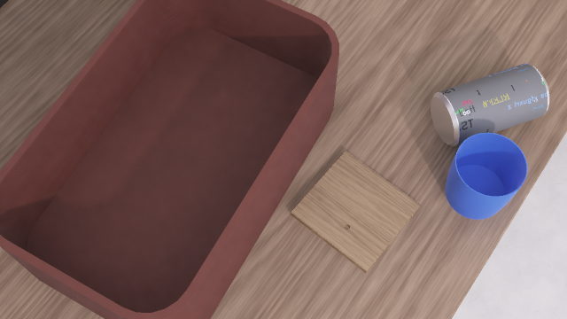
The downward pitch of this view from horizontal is 64°.
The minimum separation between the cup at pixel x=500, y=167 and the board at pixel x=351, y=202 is 3.3 centimetres.
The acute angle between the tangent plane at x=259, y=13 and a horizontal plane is 90°.
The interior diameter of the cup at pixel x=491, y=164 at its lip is 7.4 centimetres.
